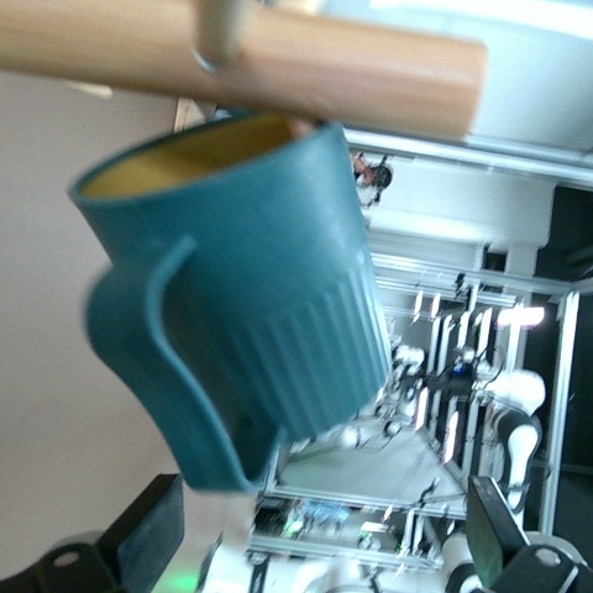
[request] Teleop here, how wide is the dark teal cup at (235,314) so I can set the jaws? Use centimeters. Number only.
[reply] 7.6
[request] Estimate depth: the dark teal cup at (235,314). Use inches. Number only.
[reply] 4.8
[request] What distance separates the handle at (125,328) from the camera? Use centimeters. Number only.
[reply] 10.7
